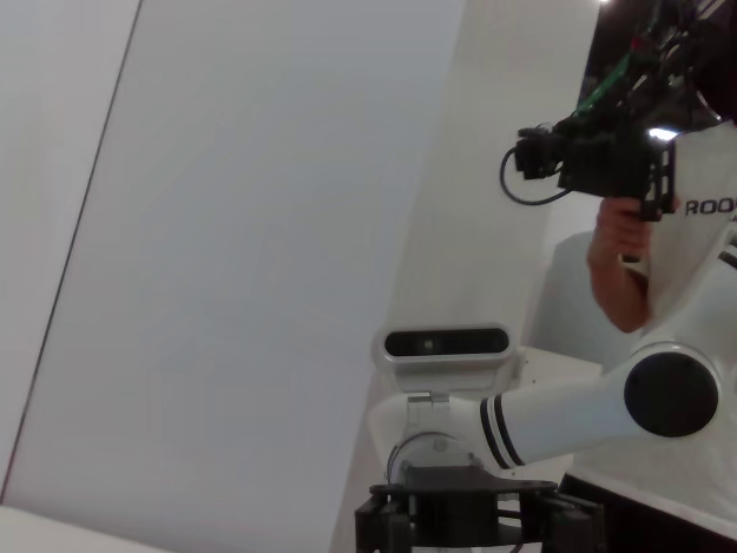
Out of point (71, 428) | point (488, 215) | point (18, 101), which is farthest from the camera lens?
point (488, 215)

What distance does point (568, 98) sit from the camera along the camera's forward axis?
185.6 centimetres

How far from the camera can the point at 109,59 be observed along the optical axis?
846 mm

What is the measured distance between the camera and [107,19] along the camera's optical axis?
0.816 meters

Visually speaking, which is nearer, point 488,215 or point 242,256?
point 242,256

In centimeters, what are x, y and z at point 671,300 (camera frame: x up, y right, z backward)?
(-3.1, 40.2, -96.8)

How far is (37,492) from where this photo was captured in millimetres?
867

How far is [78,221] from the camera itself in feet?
2.885

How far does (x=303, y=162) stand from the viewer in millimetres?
900

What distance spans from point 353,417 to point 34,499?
395 mm

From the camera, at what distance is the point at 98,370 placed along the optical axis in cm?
88.0

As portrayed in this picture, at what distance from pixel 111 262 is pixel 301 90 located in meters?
0.317

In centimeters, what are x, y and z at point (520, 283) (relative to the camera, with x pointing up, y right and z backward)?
(-1.8, 38.6, -183.2)

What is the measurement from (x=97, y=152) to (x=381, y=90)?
1.175 ft

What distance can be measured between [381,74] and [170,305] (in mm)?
392

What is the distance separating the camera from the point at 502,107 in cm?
185.6

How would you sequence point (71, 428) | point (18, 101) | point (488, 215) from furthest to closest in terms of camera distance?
point (488, 215) → point (71, 428) → point (18, 101)

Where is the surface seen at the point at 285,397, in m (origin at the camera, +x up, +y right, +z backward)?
(-0.152, -0.103, -0.895)

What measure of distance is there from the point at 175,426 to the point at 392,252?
34.4cm

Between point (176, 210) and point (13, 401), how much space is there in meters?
0.293

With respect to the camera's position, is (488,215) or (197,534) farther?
(488,215)

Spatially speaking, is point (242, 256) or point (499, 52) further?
point (499, 52)

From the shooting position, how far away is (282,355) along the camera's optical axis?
89.6cm
